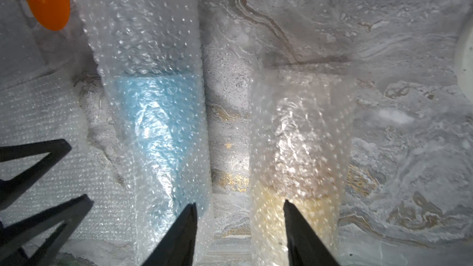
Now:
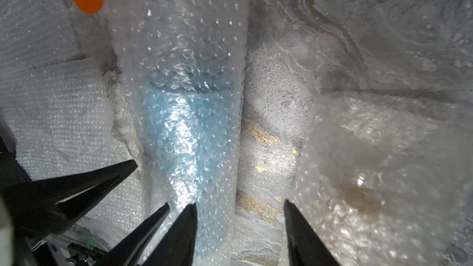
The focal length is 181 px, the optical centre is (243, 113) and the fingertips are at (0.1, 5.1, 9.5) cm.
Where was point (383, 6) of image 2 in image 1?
out of view
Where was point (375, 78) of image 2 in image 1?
[299, 52]
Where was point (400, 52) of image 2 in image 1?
[311, 31]
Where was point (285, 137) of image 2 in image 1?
[244, 112]
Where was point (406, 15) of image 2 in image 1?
[309, 4]
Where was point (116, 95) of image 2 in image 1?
[88, 104]
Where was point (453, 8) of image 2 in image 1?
out of view
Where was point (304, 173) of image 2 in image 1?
[256, 132]
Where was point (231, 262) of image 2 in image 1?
[217, 241]
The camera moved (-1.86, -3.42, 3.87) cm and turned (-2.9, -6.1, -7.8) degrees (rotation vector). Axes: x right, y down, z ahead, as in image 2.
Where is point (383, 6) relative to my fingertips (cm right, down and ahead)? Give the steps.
Match in image 1: out of view, so can't triangulate
Depth by eye ≈ 13.6 cm
Right of the camera ≈ 10.6 cm
Down from the camera ≈ -7.5 cm
Offset = (right, down, depth) - fingertips = (10.6, -7.5, 13.6) - (0.1, 5.1, 9.5) = (10.5, -12.6, 4.1) cm
Between the fingers? no
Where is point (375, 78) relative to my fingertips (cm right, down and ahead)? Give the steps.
Match in image 1: (299, 52)
Lens distortion: small
With the camera's turn undone = (299, 52) rotated by (2.9, 6.1, 7.8) degrees = (331, 49)
Disparity in x = 331 - 375 = -44 px
Pixels from centre = 331 - 243 = 88 px
Depth = (focal length · move right - pixels from centre · move ahead) / disparity = (181 · (-1.86) - 88 · 3.87) / (-44) = (-336.66 - 340.56) / (-44) = -677.22 / (-44) = 15.4 cm
Right of the camera ≈ 11.3 cm
Down from the camera ≈ -2.8 cm
Offset = (right, down, depth) - fingertips = (11.3, -2.8, 15.4) - (0.1, 5.1, 9.5) = (11.2, -7.9, 5.9) cm
Between the fingers? no
